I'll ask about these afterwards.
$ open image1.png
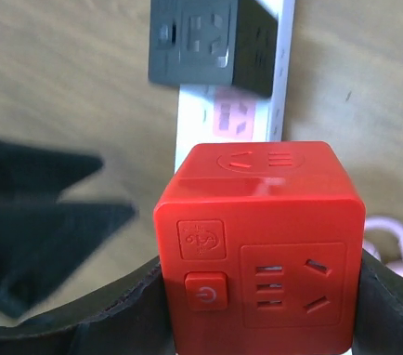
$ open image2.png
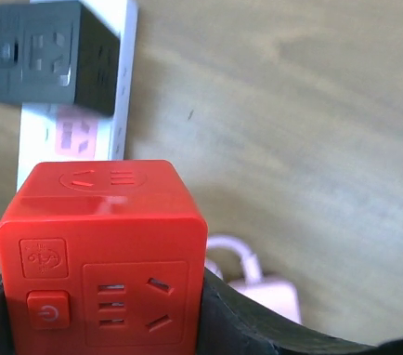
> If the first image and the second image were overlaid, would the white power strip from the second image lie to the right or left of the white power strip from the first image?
Left
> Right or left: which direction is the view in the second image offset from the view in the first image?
Right
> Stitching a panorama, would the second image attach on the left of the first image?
No
